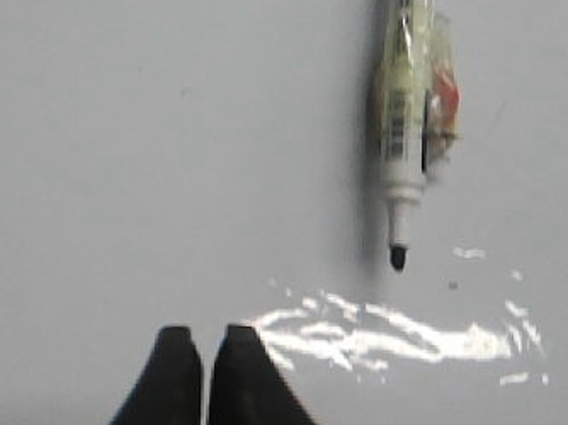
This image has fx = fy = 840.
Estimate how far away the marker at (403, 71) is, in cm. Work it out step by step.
True span ≈ 1.6 cm
Opposite edges: (381, 70), (430, 73)
Span in pixels = √((430 - 381)² + (73 - 70)²) = 49 px
Distance = focal length × true span / span in pixels = 840 × 1.6 / 49 = 27.4 cm
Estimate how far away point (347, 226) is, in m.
0.286
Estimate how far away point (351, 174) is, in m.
0.291
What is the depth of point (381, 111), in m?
0.287
